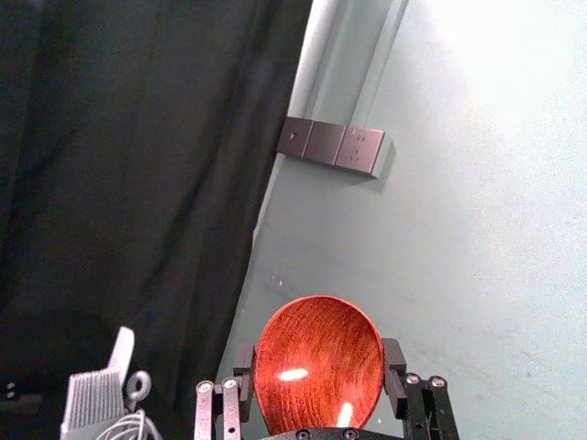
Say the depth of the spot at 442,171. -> Around 64.4 cm.
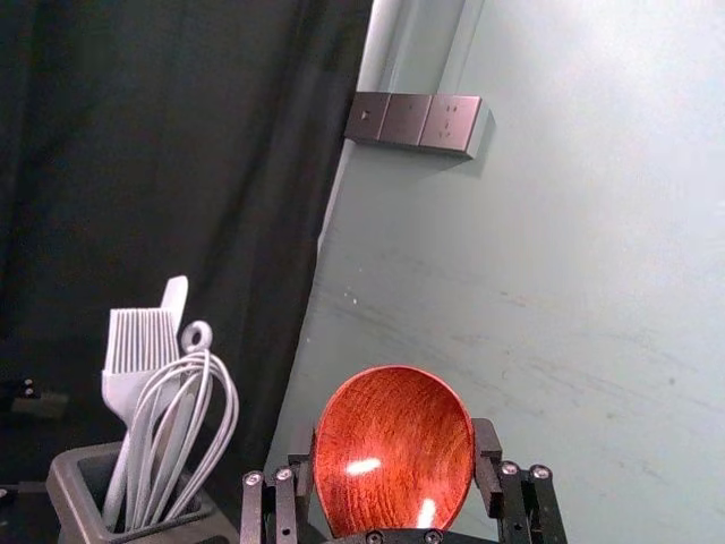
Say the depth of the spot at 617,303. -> Around 57.1 cm.
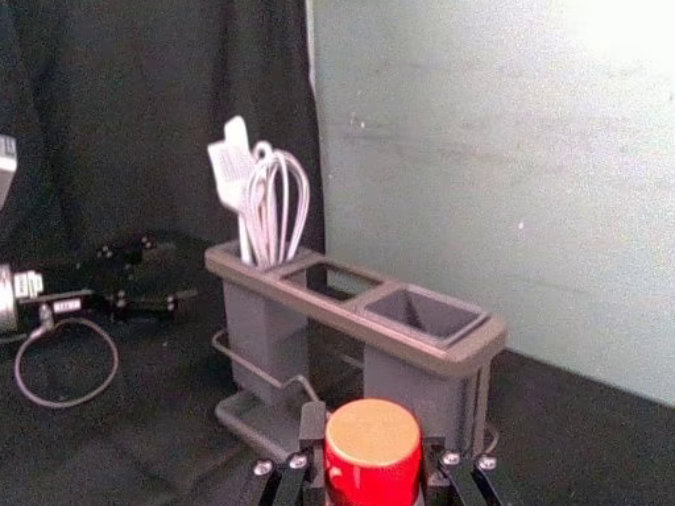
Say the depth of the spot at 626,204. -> Around 72.1 cm.
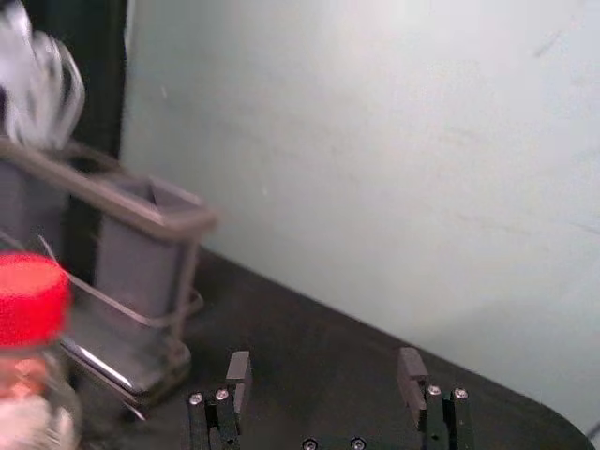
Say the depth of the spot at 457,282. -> Around 74.7 cm.
